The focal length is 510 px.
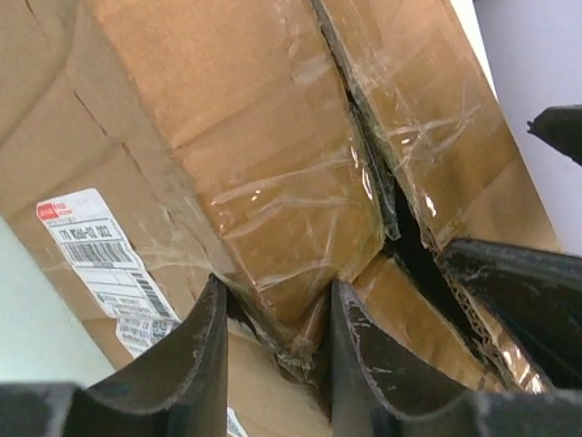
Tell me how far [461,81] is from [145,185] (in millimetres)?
121

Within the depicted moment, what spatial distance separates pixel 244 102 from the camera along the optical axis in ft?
0.42

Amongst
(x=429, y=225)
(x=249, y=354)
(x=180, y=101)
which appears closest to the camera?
(x=180, y=101)

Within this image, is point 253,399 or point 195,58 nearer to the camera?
point 195,58

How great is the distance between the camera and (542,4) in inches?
30.25

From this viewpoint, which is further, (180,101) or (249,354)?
(249,354)

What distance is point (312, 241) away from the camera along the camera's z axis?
136 mm

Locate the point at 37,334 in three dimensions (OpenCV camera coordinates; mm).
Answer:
(-127, 58, 255)

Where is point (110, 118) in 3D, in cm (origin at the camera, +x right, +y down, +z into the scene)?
(-4.5, -2.5, 12.7)

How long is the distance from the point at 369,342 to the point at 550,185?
2.625ft

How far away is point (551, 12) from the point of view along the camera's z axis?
76.2cm

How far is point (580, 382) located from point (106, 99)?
15.1cm

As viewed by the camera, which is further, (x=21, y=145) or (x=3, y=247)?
(x=3, y=247)

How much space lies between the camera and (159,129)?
0.11m

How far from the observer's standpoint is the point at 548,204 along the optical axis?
0.80 metres

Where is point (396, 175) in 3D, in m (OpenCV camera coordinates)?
(0.033, -0.013, 0.161)

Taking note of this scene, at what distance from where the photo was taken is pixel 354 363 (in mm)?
89

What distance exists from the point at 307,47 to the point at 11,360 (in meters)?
0.21

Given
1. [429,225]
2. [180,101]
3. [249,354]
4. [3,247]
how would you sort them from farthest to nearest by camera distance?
[3,247], [429,225], [249,354], [180,101]

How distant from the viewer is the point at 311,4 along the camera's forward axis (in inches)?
5.72

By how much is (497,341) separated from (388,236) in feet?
0.20

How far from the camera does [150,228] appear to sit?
0.486ft

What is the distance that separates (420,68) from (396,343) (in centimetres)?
10.8
